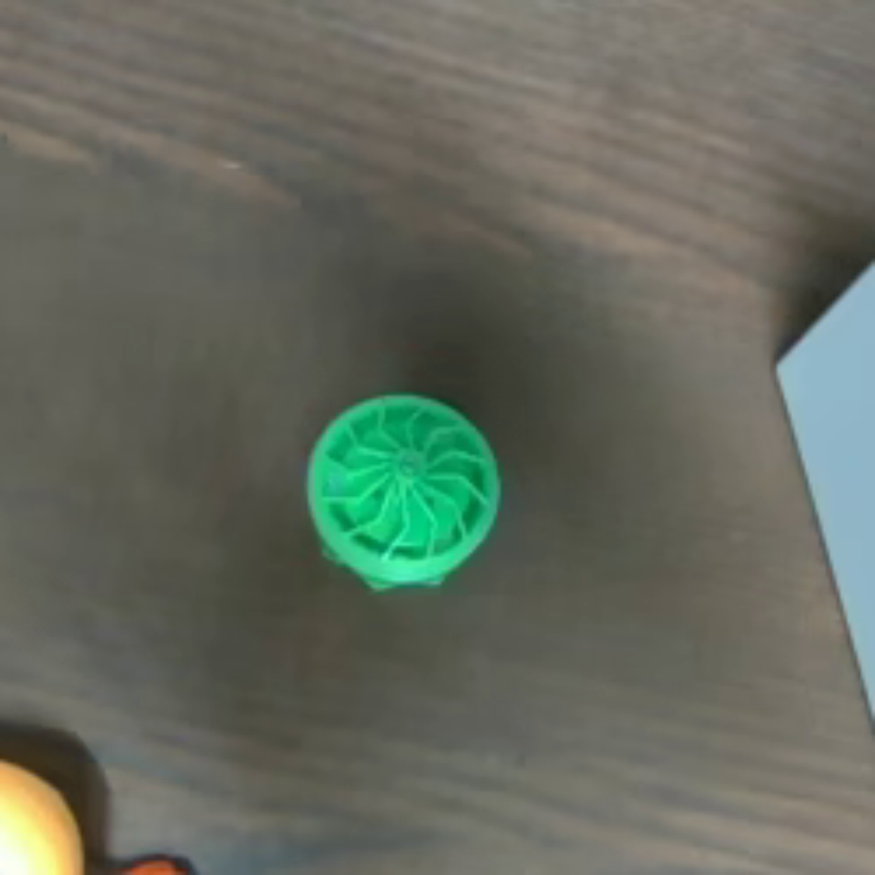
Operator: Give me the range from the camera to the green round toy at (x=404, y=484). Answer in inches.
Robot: 11.8 in.
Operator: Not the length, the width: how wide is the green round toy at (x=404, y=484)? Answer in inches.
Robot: 2.0 in.
